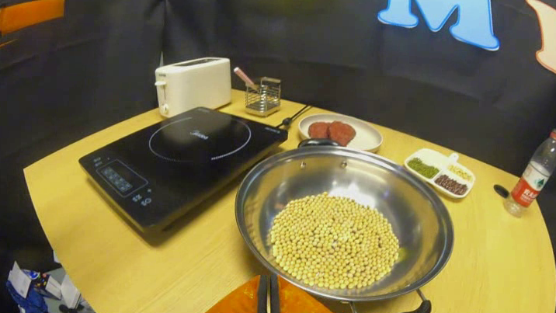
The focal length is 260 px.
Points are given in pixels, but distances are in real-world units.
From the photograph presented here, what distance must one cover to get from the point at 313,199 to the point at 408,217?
0.148 m

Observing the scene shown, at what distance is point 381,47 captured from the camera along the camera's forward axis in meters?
0.621

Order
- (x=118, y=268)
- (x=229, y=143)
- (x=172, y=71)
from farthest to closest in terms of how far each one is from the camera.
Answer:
(x=172, y=71), (x=229, y=143), (x=118, y=268)

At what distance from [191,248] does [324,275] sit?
0.172 meters

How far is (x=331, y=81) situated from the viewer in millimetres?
757

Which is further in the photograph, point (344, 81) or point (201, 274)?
point (344, 81)

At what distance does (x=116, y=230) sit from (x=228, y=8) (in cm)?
89.1

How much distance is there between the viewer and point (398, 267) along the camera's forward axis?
0.255 m

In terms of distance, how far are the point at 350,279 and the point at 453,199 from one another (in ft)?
1.053

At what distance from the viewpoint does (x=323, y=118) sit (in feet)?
2.163

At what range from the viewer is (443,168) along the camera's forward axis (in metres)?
0.484

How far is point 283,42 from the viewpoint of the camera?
77.0 centimetres

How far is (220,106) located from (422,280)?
72.1cm

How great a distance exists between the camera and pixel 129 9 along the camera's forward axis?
836 millimetres

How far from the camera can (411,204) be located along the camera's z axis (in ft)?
1.048

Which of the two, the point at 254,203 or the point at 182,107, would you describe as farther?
the point at 182,107

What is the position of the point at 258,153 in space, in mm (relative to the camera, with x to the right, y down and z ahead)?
(-33, -6, 428)

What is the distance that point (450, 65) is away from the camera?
20.84 inches

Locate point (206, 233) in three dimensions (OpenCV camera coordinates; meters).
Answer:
(-0.098, 0.118, 0.314)

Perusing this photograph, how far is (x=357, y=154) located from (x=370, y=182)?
2.20 inches

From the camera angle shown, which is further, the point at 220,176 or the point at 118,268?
the point at 220,176

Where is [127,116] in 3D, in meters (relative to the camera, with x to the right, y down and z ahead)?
(-0.776, -0.254, 1.116)

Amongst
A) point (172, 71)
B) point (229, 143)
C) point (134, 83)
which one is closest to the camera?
point (229, 143)
